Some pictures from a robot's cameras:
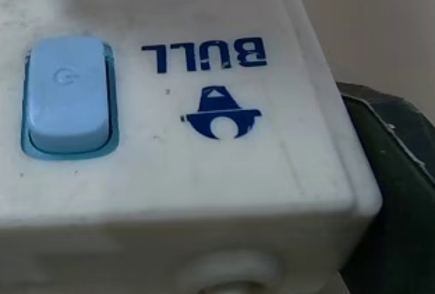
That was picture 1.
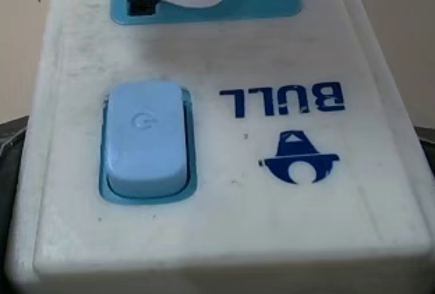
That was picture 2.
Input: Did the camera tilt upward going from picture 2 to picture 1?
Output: No.
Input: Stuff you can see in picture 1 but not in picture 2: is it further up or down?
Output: Down.
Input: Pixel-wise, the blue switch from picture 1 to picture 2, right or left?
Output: Right.
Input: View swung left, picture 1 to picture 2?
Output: Yes.
